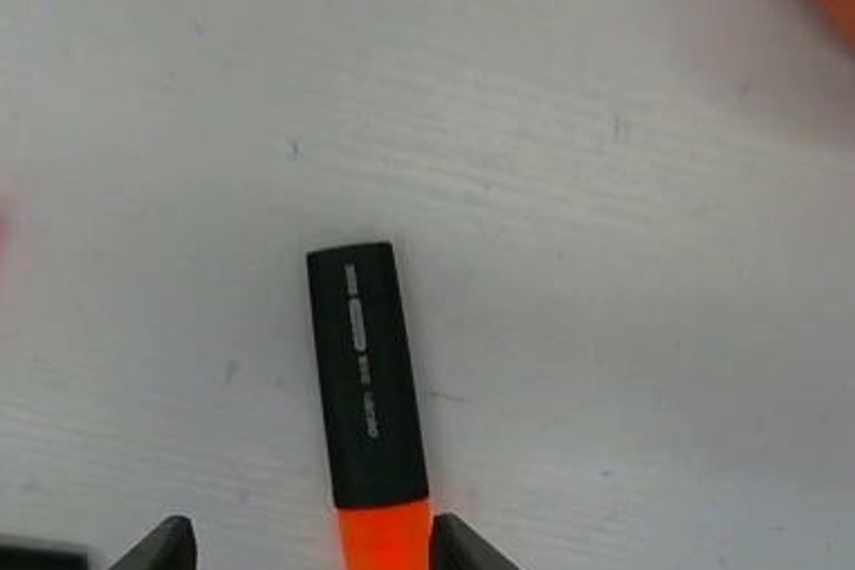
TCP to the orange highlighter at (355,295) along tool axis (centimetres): 9.5
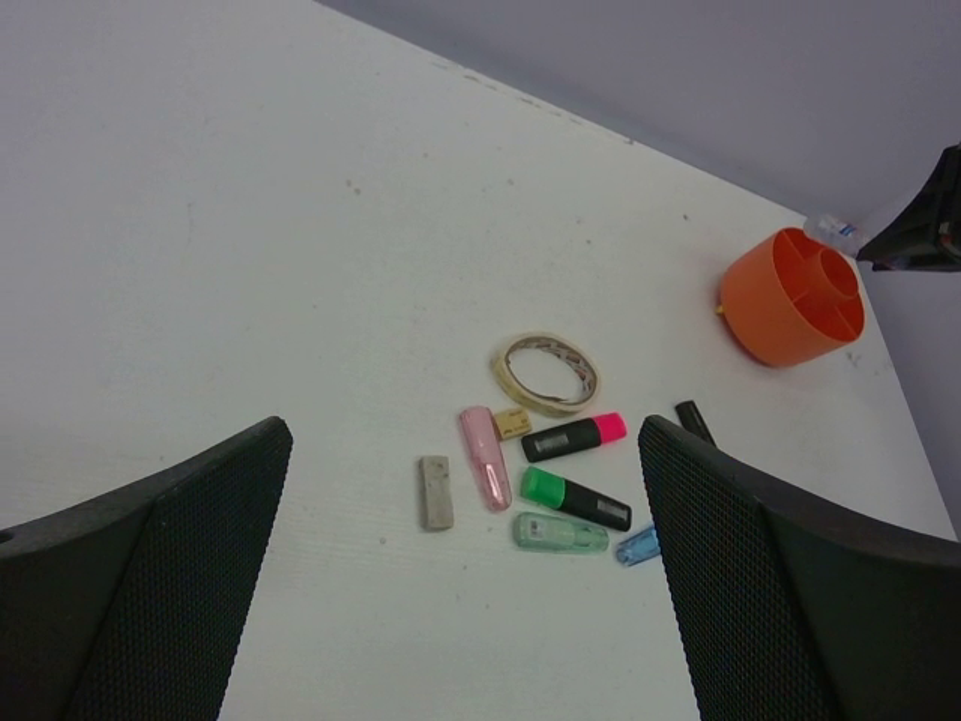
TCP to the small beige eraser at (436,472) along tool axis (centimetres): 15.4
